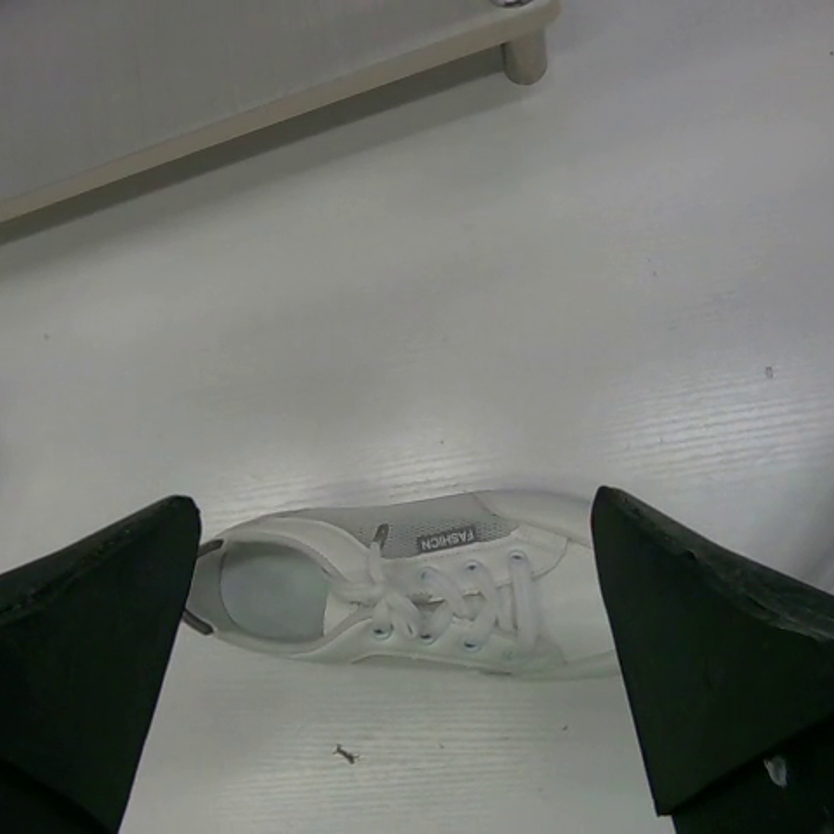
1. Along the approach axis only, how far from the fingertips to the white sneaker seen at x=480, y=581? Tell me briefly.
0.056 meters in the pointing direction.
